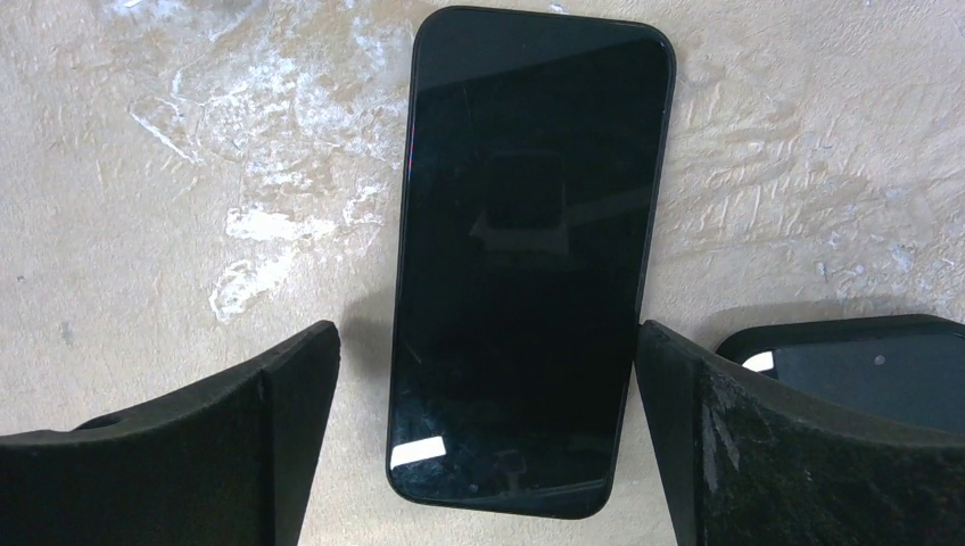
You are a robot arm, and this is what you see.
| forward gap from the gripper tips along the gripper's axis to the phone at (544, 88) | 4 centimetres |
